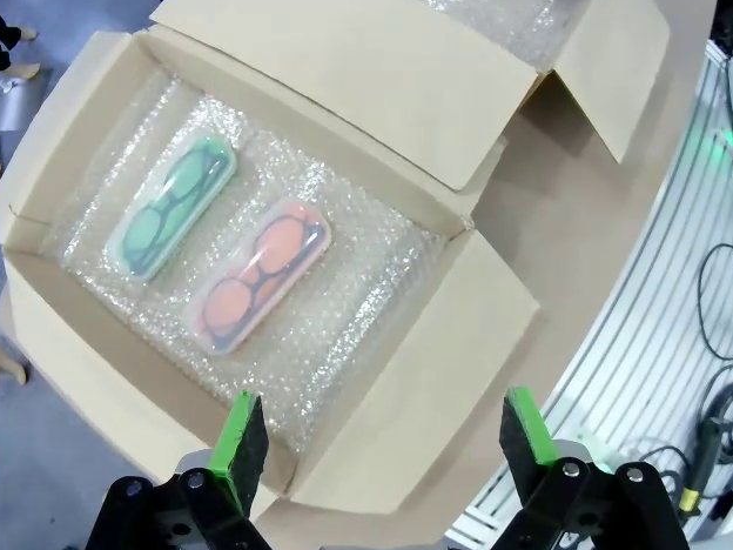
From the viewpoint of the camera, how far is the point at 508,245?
16.07 inches

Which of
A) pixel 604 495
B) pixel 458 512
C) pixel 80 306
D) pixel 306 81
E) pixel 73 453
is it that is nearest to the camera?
pixel 604 495

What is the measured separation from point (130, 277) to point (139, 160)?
0.416ft

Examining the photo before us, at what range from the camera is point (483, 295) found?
312 millimetres

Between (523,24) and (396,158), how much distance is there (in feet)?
0.881

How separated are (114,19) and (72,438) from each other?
67.61 inches

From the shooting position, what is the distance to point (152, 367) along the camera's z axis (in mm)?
356

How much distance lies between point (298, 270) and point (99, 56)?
0.293 meters

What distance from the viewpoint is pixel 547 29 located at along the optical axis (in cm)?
39.7

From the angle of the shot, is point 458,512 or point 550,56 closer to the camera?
point 550,56

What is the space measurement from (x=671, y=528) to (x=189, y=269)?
0.420 metres

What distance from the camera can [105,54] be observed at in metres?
0.311

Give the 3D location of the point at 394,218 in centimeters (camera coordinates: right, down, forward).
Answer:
(2.6, -5.5, 40.7)

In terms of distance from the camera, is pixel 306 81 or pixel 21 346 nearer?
pixel 306 81

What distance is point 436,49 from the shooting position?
32.6 cm

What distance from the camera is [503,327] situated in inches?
12.95

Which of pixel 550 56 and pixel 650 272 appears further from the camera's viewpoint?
pixel 650 272

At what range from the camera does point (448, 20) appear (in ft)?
1.035

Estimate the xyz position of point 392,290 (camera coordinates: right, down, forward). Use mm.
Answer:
(25, 15, 404)

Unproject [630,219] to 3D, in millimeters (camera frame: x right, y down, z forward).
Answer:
(294, -64, 411)

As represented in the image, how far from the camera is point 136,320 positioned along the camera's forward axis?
397 mm

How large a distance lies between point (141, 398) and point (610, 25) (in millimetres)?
553

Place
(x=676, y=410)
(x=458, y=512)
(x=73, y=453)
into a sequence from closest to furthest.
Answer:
(x=458, y=512)
(x=676, y=410)
(x=73, y=453)
